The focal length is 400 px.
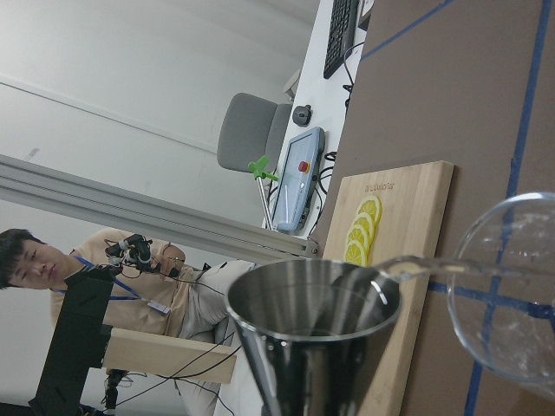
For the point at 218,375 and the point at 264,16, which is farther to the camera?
the point at 264,16

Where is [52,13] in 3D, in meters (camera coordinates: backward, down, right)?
(-2.363, -1.162, -1.328)

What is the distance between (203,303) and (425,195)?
4.279 feet

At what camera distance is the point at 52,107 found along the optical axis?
7.664 ft

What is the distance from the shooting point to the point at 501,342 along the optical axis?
0.510ft

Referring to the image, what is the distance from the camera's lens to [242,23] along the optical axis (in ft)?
8.66

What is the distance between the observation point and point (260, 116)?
84.96 inches

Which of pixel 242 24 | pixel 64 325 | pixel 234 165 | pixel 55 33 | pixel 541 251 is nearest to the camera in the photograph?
pixel 541 251

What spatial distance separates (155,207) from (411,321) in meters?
0.41

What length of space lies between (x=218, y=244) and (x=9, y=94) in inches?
88.94

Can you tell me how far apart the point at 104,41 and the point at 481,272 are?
277.1 centimetres

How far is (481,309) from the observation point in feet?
0.52

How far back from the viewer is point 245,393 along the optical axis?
1.15m

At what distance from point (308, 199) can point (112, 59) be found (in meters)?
1.98

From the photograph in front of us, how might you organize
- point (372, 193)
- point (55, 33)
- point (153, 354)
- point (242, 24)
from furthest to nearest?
point (242, 24)
point (55, 33)
point (153, 354)
point (372, 193)

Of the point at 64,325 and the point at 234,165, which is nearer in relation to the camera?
the point at 64,325

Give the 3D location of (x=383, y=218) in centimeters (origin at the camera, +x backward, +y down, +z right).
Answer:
(-53.5, 1.1, 14.0)

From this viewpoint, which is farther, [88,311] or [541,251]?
[88,311]

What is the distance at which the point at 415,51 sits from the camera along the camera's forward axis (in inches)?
23.88

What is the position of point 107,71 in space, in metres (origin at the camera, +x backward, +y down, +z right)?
(-2.448, -0.844, -1.038)

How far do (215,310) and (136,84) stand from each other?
1608 mm

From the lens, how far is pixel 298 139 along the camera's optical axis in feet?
4.01

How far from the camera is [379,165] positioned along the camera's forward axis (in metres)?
0.61
